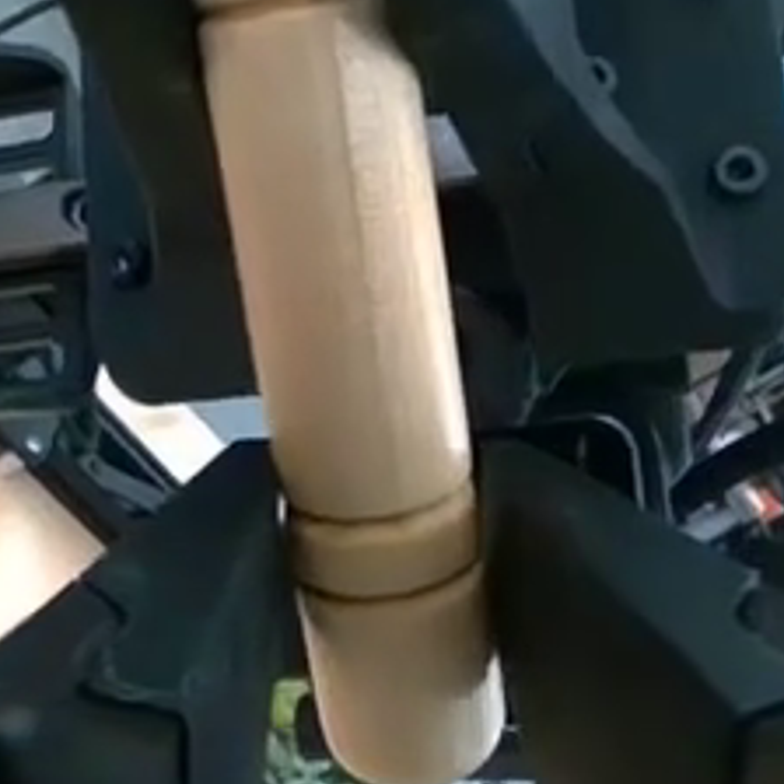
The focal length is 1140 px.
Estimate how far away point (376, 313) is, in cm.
9.3
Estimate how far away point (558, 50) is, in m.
0.100
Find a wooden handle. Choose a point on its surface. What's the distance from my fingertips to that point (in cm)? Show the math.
Where the fingertips would meet: at (390, 503), depth ≈ 11.0 cm
Wooden handle: at (313, 82), depth ≈ 8.8 cm
Forward = object depth − fingertip depth = 8.8 − 11.0 = -2.2 cm
Right of the fingertips ≈ -0.8 cm
Down from the fingertips ≈ -3.6 cm
Distance = √(forward² + right² + down²) = √((-2.2)² + (-0.8)² + (-3.6)²) = 4.3 cm
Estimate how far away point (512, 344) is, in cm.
14.8
